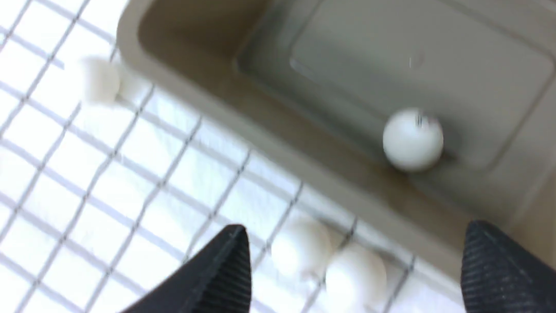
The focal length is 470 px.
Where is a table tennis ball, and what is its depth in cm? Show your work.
Location: (412, 138)
Opposite edges: (413, 108), (413, 171)
Size in the image = 171 - 108 = 63 px
Actual size ~ 4.2 cm
Depth = focal length * actual size / size in the image = 470 * 4.2 / 63 = 31.3 cm
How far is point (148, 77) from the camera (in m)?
0.274
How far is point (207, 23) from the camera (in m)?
0.309
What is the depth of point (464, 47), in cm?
33.8
